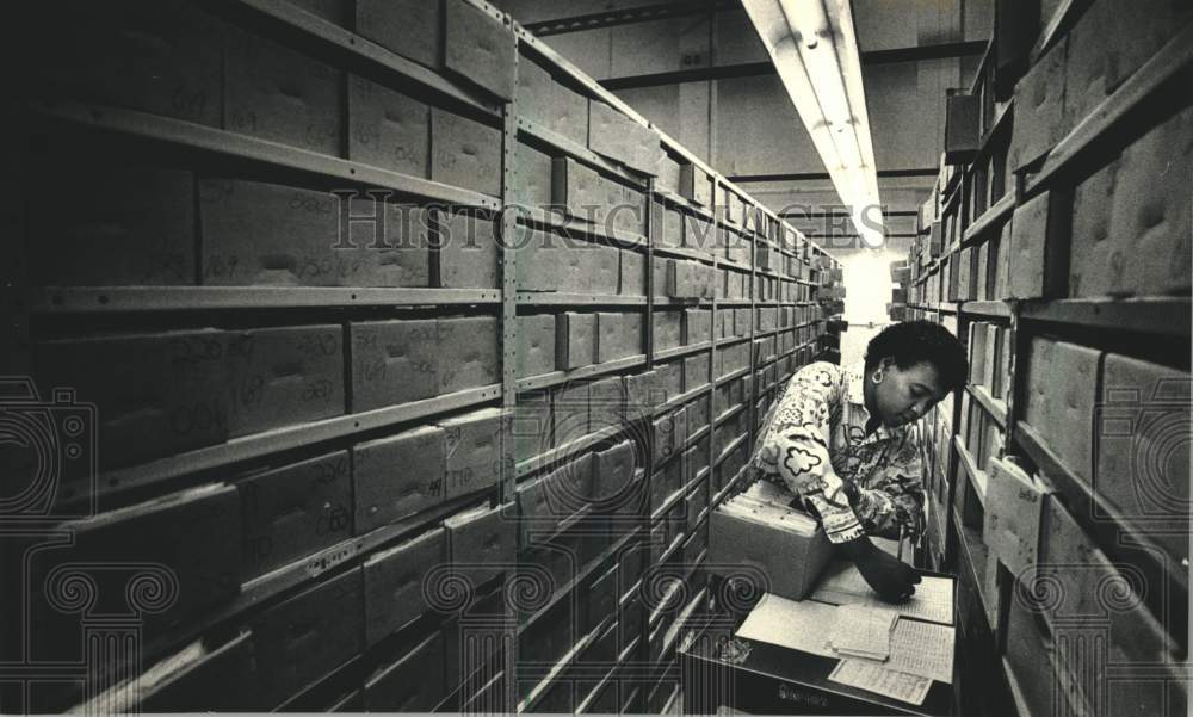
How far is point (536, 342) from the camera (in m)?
2.111
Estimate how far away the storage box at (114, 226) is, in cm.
94.8
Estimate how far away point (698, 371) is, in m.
3.893
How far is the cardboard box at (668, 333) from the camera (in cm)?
335.4
